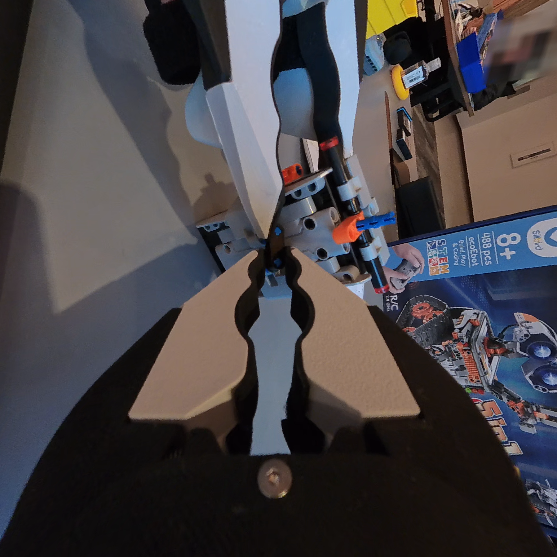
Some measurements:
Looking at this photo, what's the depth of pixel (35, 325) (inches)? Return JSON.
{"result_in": 5.1}

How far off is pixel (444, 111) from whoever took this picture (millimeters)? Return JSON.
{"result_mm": 2533}

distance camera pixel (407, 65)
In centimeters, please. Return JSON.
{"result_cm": 207.9}

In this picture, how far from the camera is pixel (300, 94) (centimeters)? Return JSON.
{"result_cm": 15.5}

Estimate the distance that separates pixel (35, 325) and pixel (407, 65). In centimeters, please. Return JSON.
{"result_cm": 270.3}

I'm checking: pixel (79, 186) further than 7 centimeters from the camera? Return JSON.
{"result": true}

